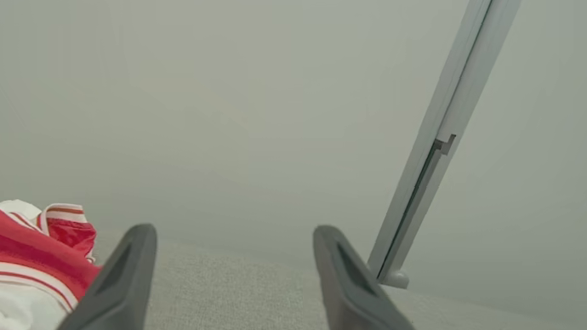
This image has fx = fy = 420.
How far away from the viewer does the spot at pixel column 305, row 281 sit?
[A] 21.8 cm
[B] 43.1 cm
[B] 43.1 cm
How far away from the viewer does the spot at pixel column 428, row 30 sit?
[A] 132.2 cm
[B] 16.0 cm
[C] 32.4 cm
[D] 65.4 cm
[D] 65.4 cm
So how far is the spot at pixel column 419, row 139 from the spot at pixel column 251, row 236?
[A] 9.0 cm
[B] 17.2 cm
[C] 62.6 cm
[D] 32.8 cm
[D] 32.8 cm
